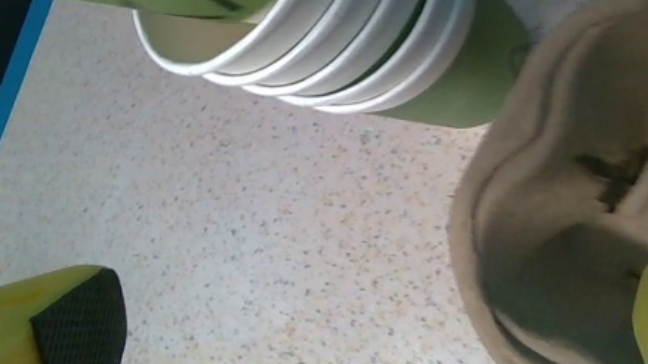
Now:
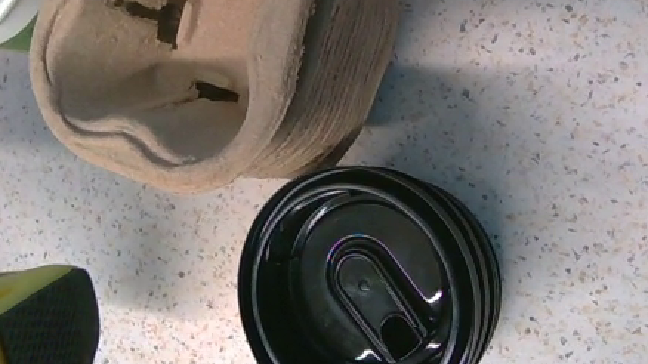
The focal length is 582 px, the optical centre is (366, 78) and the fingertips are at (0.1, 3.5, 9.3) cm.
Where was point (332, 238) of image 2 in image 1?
out of view
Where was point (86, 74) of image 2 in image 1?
[510, 238]
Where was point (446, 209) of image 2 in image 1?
out of view
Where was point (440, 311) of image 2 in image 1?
out of view
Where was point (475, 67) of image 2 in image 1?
out of view
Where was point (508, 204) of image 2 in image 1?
out of view
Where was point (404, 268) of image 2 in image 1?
out of view
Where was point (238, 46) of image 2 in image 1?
out of view
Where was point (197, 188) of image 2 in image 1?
out of view
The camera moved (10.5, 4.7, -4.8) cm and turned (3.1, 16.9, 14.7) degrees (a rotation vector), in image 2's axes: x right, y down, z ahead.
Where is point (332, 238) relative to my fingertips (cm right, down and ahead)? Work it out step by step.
Match in image 1: out of view, so can't triangulate
Depth ≈ 22.4 cm
Right of the camera = (x - centre x) · depth / focal length = (332 - 366) · 22.4 / 582 = -1.3 cm
Down from the camera = (y - centre y) · depth / focal length = (238 - 78) · 22.4 / 582 = 6.2 cm
From the fingertips = (right, down, depth) - fingertips = (-1.3, 6.2, 22.4) - (0.1, 3.5, 9.3) = (-1.4, 2.7, 13.1) cm
Between the fingers? no
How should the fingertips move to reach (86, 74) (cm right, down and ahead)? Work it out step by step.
Match in image 1: (510, 238)
Lens distortion: small
Without the rotation = (510, 238) rotated by (-3.1, -16.9, -14.7) degrees = (377, 246)
Parallax in x = 377 - 86 = 291 px
Pixels from centre = 377 - 366 = 11 px
Depth = (focal length · move right - pixels from centre · move ahead) / parallax = (582 · 10.5 - 11 · (-4.8)) / 291 = (6111 - (-52.8)) / 291 = 6163.8 / 291 = 21.2 cm
Right of the camera = (x - centre x) · depth / focal length = (86 - 366) · 21.2 / 582 = -10.2 cm
Down from the camera = (y - centre y) · depth / focal length = (74 - 78) · 21.2 / 582 = -0.1 cm
From the fingertips = (right, down, depth) - fingertips = (-10.2, -0.1, 21.2) - (0.1, 3.5, 9.3) = (-10.3, -3.6, 11.9) cm
Between the fingers? no
